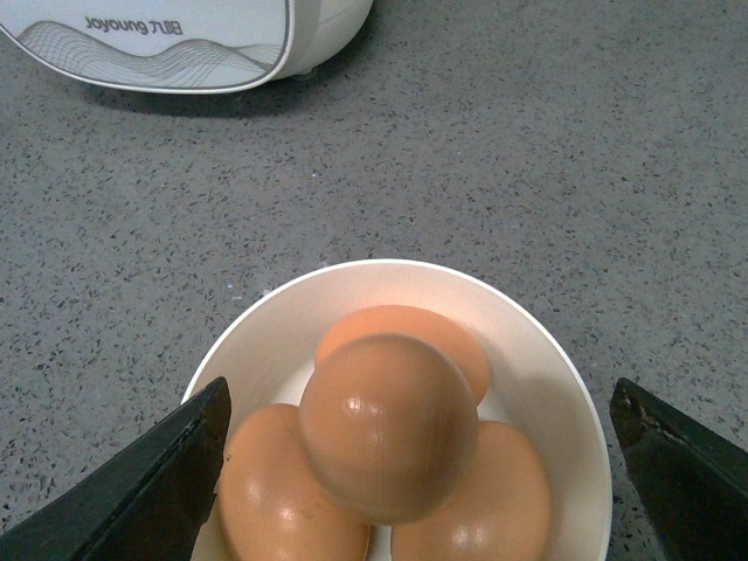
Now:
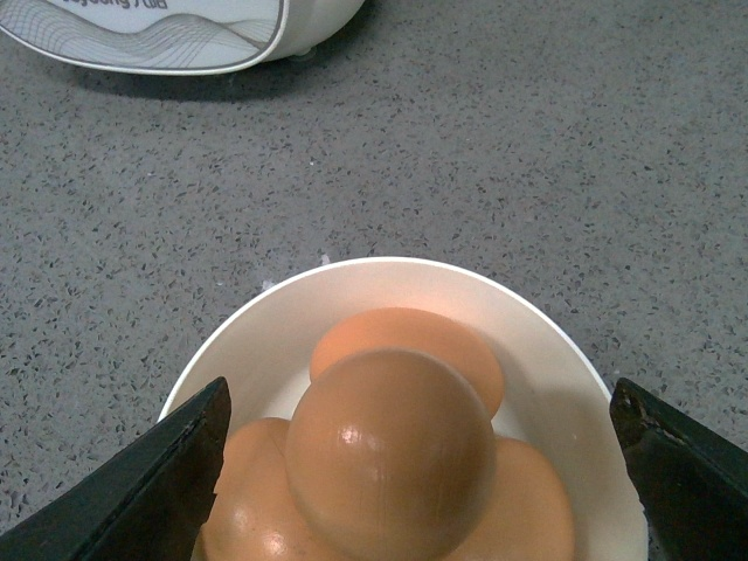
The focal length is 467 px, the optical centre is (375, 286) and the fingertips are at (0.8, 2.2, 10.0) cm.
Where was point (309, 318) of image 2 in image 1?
[312, 316]
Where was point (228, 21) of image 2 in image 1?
[238, 46]
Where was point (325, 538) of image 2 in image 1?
[332, 493]
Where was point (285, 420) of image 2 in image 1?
[292, 405]
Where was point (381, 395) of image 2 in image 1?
[380, 370]
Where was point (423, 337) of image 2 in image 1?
[417, 328]
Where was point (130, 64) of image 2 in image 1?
[145, 84]
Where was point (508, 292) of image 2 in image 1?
[496, 292]
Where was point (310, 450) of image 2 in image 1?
[319, 418]
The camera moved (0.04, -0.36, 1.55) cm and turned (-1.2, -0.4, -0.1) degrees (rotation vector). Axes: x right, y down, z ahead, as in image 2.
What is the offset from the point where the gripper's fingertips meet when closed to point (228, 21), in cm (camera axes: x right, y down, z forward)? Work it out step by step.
Same point in image 1: (238, 46)
Lens distortion: small, but the point shifts too little to triangulate reliably
Depth: about 18.9 cm
Right of the camera: about -6.0 cm
Down from the camera: about -10.9 cm
Offset = (right, down, depth) - fingertips = (-6.0, -10.9, 18.9) - (0.8, 2.2, 10.0) = (-6.8, -13.1, 8.9) cm
If I closed now, would that point be between the fingertips? no
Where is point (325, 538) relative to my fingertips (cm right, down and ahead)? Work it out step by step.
Same point in image 1: (332, 493)
Lens distortion: small
Without the rotation = (332, 493) rotated by (1.2, 0.4, 0.1) degrees = (335, 481)
Parallax in y = 481 - 538 = -57 px
Pixels from centre = 481 - 286 = 195 px
Depth = (focal length * move down - pixels from centre * move ahead) / parallax = (467 * (-0.36) - 195 * 1.55) / (-57) = (-168.12 - 302.25) / (-57) = -470.37 / (-57) = 8.3 cm
Right of the camera = (x - centre x) * depth / focal length = (325 - 375) * 8.3 / 467 = -0.9 cm
Down from the camera = (y - centre y) * depth / focal length = (538 - 286) * 8.3 / 467 = 4.5 cm
Offset = (right, down, depth) - fingertips = (-0.9, 4.5, 8.3) - (0.8, 2.2, 10.0) = (-1.7, 2.3, -1.7) cm
If I closed now, would that point be between the fingertips? maybe
